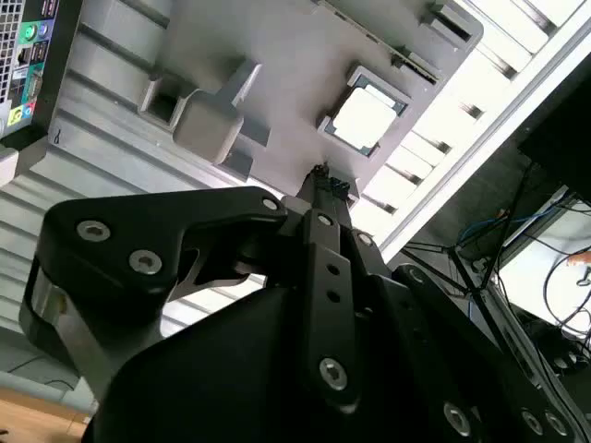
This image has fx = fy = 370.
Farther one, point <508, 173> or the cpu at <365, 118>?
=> point <508, 173>
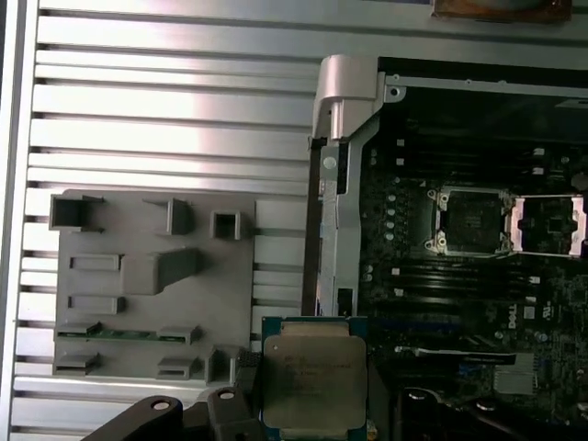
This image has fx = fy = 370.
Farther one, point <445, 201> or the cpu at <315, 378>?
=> point <445, 201>
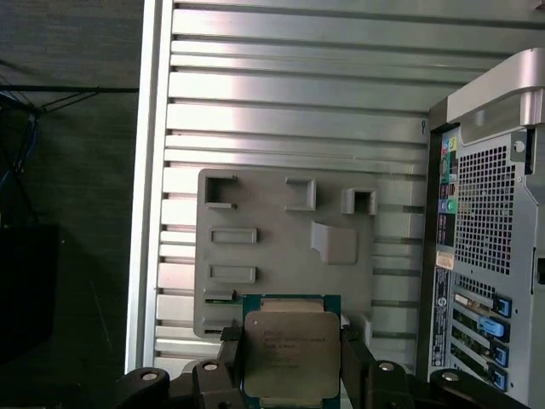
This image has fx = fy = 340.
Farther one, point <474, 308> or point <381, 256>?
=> point <381, 256>
